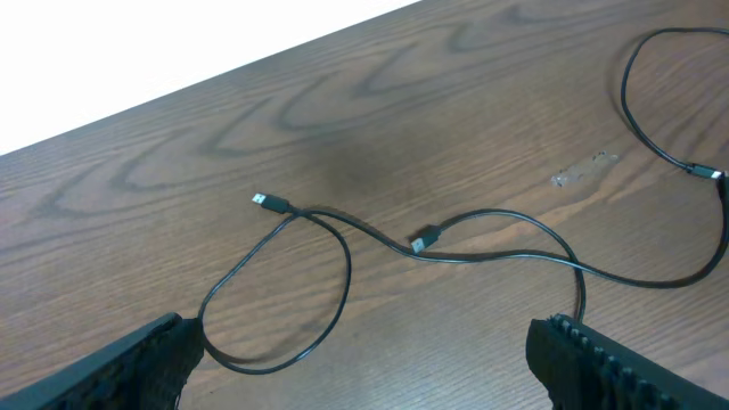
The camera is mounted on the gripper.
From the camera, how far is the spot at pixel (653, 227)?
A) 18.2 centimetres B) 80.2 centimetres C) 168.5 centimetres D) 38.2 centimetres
D
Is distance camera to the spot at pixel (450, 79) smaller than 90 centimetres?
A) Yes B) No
A
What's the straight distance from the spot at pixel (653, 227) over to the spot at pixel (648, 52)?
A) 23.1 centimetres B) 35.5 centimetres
A
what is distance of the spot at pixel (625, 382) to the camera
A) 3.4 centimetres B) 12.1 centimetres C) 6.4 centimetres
C
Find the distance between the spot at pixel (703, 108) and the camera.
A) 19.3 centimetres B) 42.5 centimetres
B
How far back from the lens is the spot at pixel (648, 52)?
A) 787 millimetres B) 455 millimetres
B
